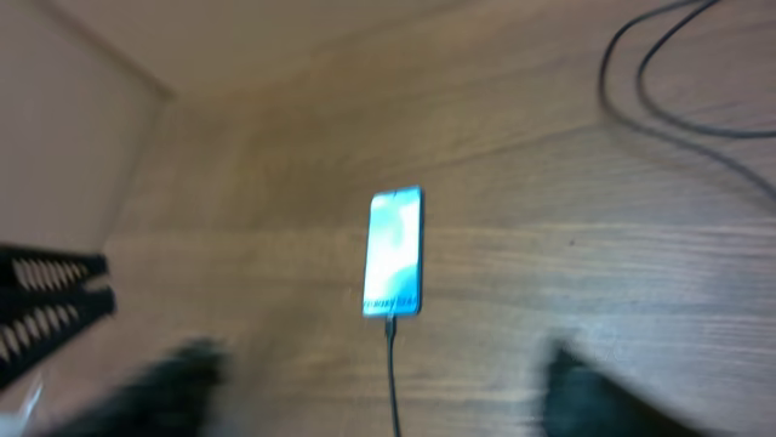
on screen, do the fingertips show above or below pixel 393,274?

Below.

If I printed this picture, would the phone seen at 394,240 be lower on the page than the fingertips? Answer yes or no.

No.

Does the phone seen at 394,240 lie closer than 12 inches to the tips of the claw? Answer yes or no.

No.

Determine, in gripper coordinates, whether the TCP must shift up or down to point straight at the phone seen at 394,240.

Down.

